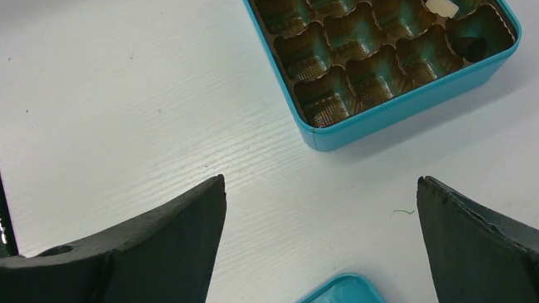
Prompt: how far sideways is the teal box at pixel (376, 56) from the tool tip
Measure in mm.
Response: Right 43 millimeters.

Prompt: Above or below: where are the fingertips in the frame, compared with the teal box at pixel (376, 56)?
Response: Below.

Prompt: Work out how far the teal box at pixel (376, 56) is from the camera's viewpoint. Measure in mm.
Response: 288 millimeters.

